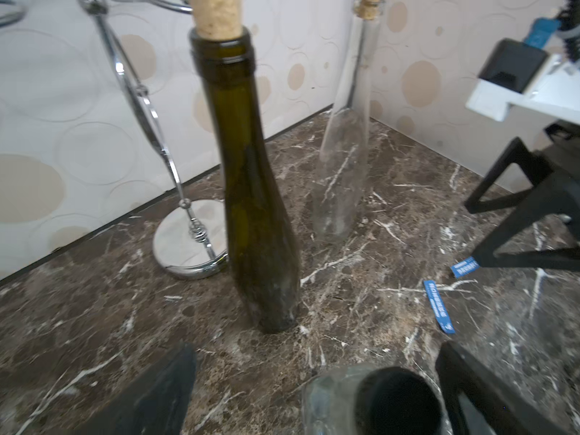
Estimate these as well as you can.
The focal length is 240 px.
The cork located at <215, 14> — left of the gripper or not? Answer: Yes.
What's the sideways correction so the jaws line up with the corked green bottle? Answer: Left by 4.4 centimeters.
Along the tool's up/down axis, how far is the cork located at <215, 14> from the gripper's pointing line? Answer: Up by 11.1 centimeters.
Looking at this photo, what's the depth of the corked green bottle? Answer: 20.0 centimeters.
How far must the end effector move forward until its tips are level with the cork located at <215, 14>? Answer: 5.8 centimeters.
